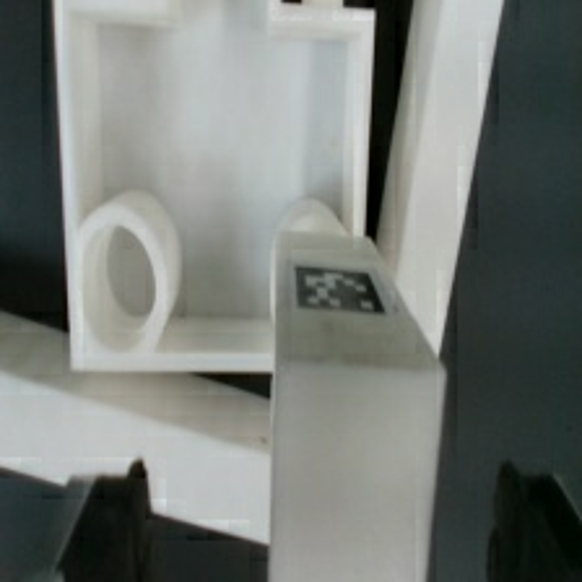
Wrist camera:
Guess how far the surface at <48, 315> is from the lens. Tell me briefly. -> The surface at <48, 315> sits about 6.8 inches away.
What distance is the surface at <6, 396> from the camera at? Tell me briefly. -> 6.0 inches.
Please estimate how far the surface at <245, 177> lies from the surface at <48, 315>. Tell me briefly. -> Best guess: 3.5 inches.
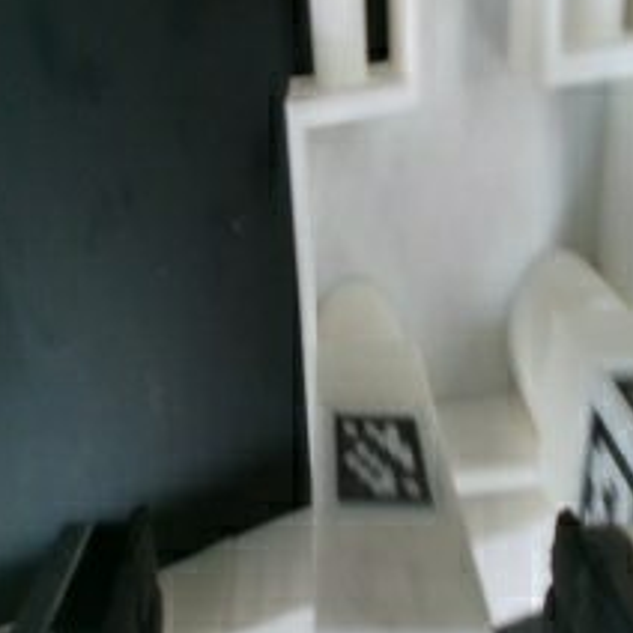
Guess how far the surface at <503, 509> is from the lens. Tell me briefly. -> The surface at <503, 509> sits about 6.1 inches away.
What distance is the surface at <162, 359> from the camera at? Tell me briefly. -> 6.7 inches.
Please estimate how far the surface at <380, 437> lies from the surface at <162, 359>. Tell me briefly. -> Best guess: 3.6 inches.
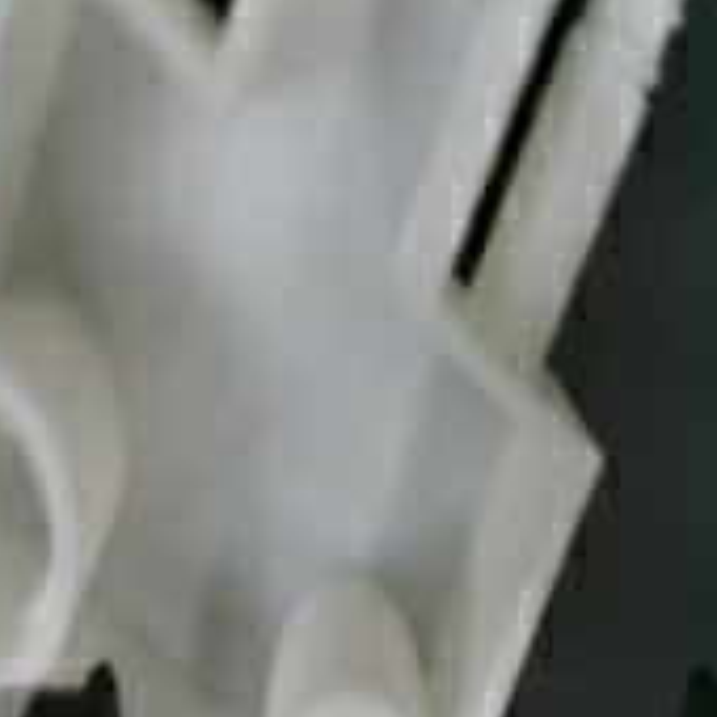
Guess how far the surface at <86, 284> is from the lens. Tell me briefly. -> The surface at <86, 284> sits about 5.1 inches away.
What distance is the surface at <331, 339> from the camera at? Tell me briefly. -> 5.2 inches.
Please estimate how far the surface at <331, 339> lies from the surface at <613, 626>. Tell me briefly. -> Best guess: 2.8 inches.
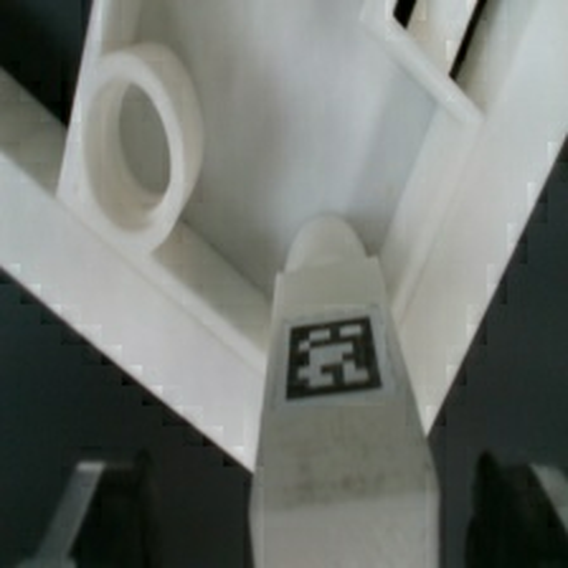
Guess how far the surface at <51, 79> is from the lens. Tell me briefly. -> The surface at <51, 79> sits about 5.5 inches away.
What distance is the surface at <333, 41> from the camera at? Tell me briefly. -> 5.3 inches.
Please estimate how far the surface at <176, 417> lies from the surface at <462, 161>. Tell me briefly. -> Best guess: 4.8 inches.
